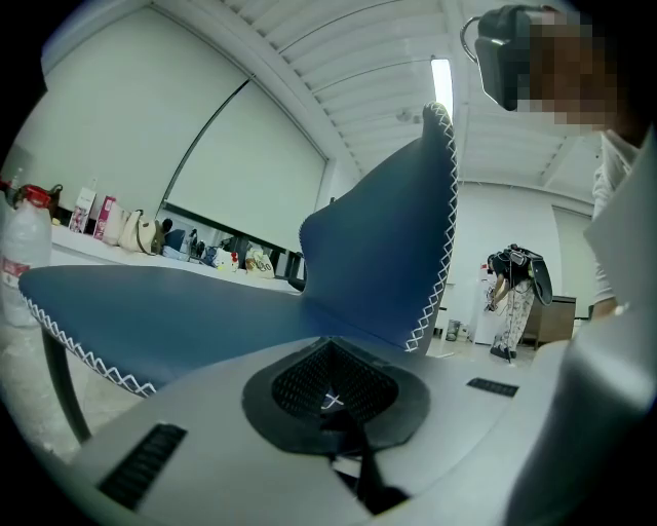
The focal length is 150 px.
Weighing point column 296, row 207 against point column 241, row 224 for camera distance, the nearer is point column 241, row 224.
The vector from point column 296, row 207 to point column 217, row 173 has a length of 1.1 m.
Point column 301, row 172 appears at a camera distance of 2.0 m.
